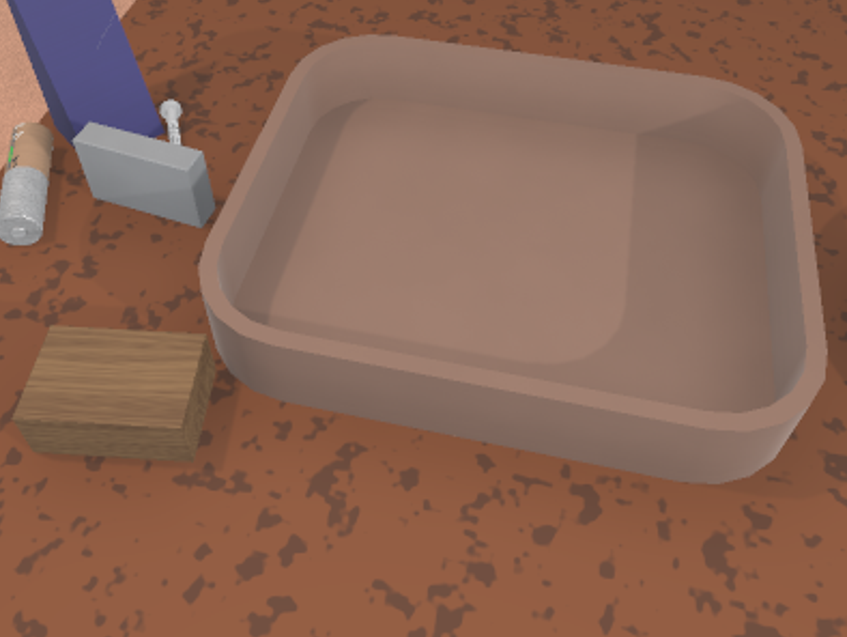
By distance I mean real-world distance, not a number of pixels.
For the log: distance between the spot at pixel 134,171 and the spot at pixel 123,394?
125 millimetres
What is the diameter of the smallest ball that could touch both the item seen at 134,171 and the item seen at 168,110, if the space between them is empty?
28 millimetres
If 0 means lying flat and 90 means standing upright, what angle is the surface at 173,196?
90 deg
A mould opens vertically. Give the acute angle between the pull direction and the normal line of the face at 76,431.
88 deg
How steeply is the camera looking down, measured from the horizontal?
53 deg
